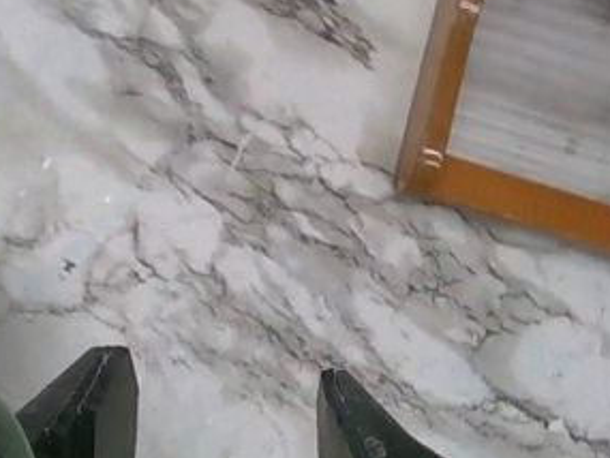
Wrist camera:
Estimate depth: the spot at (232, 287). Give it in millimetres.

379 millimetres

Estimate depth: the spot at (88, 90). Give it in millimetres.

384 millimetres

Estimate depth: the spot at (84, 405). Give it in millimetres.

117 millimetres

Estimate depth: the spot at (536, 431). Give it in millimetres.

390 millimetres

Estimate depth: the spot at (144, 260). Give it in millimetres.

374 millimetres

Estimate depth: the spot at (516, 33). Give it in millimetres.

414 millimetres

